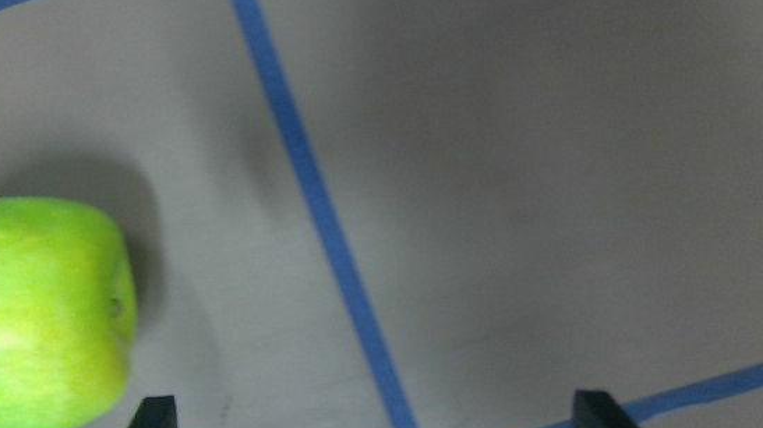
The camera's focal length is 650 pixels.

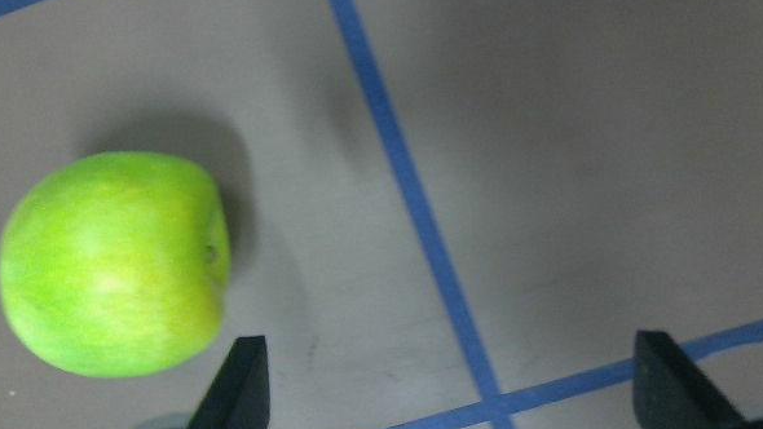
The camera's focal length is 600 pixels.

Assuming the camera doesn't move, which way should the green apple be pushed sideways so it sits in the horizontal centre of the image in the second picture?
right
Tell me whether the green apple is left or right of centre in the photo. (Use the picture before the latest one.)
left
